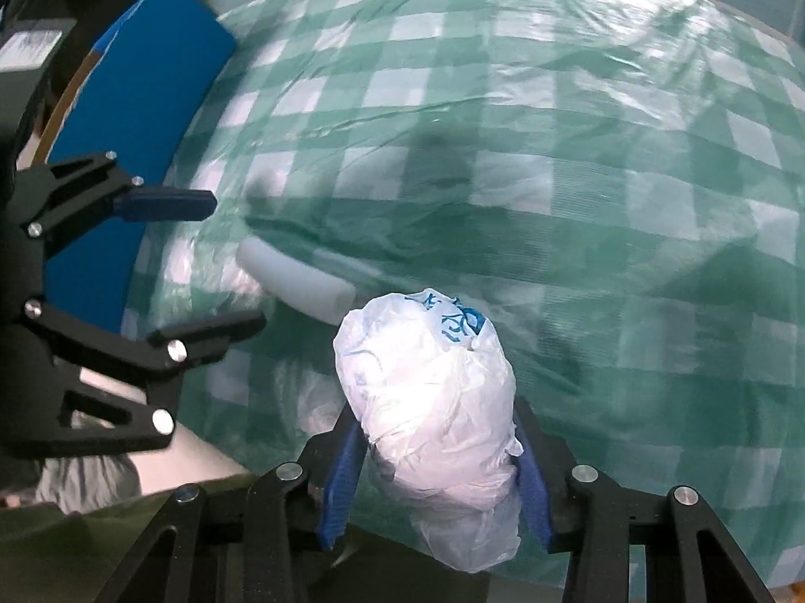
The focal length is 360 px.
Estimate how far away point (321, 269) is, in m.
0.158
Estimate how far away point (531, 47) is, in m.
0.148
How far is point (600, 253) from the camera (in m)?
0.130
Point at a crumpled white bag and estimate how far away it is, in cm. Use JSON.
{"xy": [434, 405], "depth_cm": 8.4}
